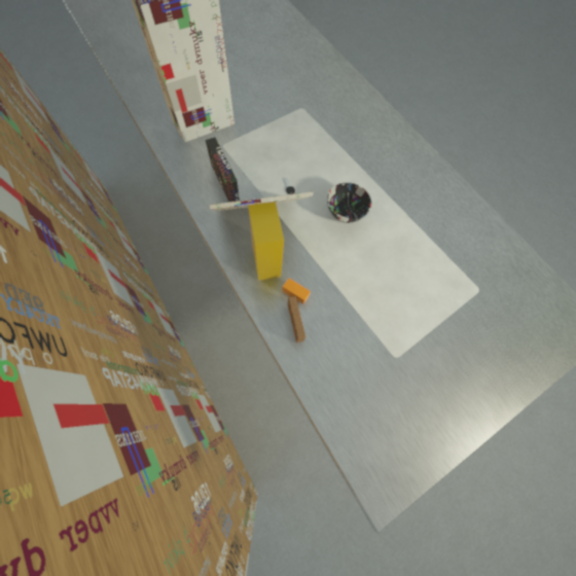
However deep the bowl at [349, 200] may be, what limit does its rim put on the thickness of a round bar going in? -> 8 cm
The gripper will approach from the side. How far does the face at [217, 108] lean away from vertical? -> 0°
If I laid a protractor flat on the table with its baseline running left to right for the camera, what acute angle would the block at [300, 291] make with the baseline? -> 33°
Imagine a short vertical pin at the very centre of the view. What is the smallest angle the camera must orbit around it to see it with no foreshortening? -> 68°
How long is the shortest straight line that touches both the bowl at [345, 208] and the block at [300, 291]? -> 15 cm
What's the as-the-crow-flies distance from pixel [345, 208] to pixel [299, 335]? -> 29 cm
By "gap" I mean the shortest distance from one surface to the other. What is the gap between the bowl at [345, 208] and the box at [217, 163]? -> 17 cm
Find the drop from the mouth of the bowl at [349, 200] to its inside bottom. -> 4 cm
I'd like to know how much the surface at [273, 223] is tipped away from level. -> 0°
